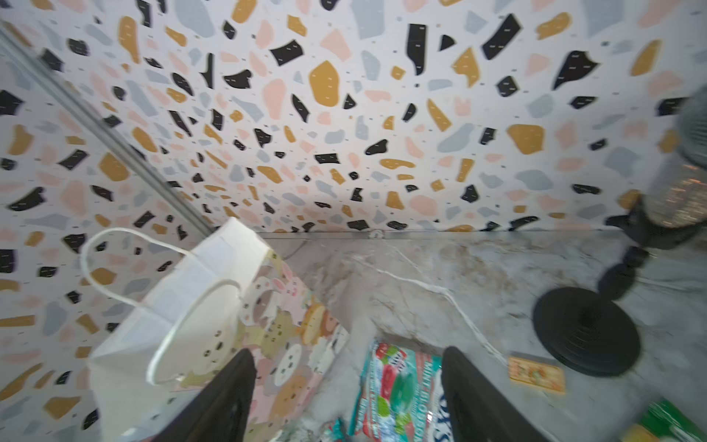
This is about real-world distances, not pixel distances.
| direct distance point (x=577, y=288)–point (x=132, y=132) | 93.7 centimetres |
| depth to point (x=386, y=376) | 36.8 centimetres |
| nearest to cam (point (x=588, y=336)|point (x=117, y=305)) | point (x=588, y=336) |
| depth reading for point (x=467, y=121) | 38.2 centimetres |
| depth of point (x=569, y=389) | 32.0 centimetres |
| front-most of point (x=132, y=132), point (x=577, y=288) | point (x=577, y=288) |
